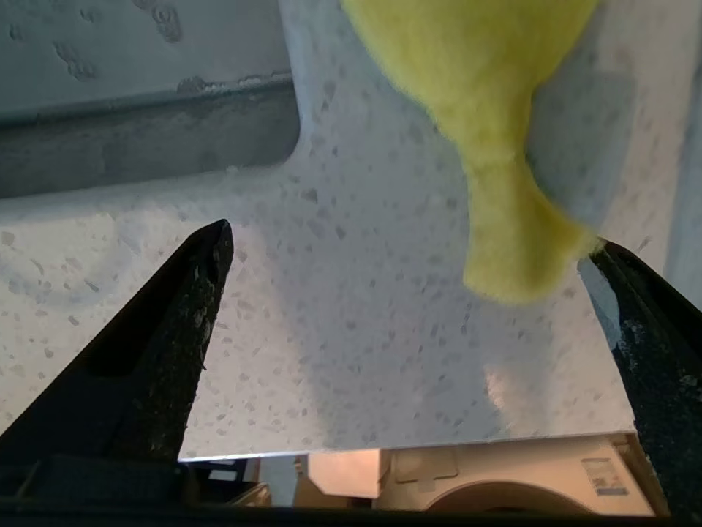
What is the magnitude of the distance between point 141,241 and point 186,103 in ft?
0.76

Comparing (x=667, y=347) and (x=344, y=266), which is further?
(x=344, y=266)

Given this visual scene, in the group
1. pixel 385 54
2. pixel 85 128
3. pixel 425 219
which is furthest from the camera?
pixel 85 128

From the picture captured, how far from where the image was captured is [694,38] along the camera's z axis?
0.11 m

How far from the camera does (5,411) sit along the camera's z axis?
0.17 meters

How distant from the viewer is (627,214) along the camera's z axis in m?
0.13

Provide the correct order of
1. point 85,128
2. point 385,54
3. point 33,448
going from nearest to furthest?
point 33,448, point 385,54, point 85,128

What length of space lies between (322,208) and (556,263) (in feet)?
0.21

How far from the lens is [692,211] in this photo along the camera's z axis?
12.2cm

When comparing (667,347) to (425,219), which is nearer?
(667,347)

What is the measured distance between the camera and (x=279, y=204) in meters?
0.14

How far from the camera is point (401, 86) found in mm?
111

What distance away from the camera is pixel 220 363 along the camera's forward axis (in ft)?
0.53

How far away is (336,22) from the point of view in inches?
4.59

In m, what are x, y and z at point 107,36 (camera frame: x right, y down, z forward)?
(-0.172, -0.160, 0.335)

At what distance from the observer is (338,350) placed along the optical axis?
0.510ft

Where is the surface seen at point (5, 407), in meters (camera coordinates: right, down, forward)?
(-0.125, 0.052, 0.173)

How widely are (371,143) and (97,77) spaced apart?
301 mm

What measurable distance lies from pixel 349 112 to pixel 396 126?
0.01m

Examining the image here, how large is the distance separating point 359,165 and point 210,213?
0.05m

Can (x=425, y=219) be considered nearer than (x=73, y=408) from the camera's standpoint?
No

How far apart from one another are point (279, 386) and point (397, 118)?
0.10m

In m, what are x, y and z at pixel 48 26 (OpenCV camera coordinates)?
(-0.212, -0.166, 0.334)
